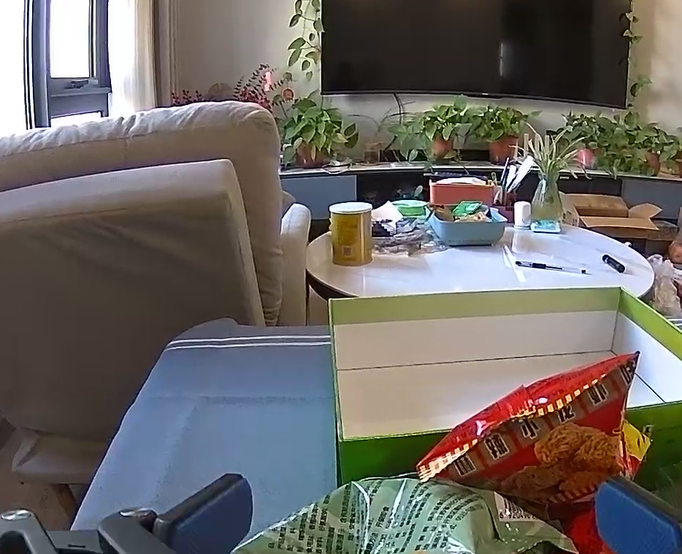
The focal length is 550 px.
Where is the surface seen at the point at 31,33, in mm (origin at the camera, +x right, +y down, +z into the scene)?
(-1127, -896, 1593)

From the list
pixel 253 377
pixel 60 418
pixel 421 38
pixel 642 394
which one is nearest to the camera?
pixel 642 394

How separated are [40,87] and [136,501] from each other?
185.7 cm

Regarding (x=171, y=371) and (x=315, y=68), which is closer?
(x=171, y=371)

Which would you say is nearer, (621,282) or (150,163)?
(150,163)

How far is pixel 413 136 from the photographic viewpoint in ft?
8.35

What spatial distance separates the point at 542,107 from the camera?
2593 mm

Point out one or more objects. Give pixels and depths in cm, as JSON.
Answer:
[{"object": "open green box", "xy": [378, 457], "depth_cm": 27.4}, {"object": "beige armchair", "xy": [79, 245], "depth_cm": 59.3}, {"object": "red noodle-snack bag", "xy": [539, 442], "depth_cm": 19.5}, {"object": "green snack bag", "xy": [400, 537], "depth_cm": 19.4}, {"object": "blue-grey striped cloth", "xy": [217, 420], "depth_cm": 41.3}]

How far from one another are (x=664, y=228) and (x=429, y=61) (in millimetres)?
1434

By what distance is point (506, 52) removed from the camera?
2.50m

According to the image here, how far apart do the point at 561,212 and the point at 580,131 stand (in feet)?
4.69

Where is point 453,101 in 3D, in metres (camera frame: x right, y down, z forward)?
(0.532, -0.892, 2.607)

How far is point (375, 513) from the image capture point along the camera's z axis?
0.21 m

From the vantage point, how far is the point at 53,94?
5.889 ft

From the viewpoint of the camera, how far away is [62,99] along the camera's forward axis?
1.86 meters

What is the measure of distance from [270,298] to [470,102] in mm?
2101

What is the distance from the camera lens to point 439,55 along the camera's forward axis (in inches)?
98.94

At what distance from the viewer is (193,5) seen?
95.34 inches
